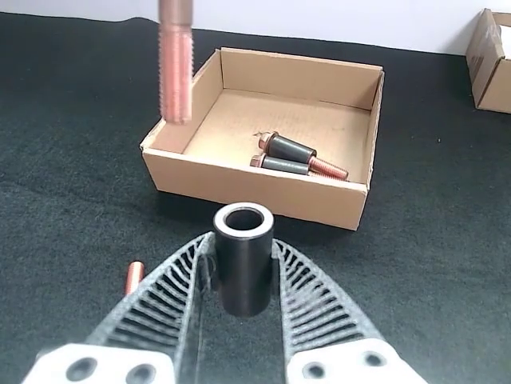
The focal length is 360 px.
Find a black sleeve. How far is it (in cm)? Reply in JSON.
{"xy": [242, 263], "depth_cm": 11.2}
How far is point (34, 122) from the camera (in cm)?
33.5
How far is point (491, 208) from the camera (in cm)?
24.6
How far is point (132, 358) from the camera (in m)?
0.074
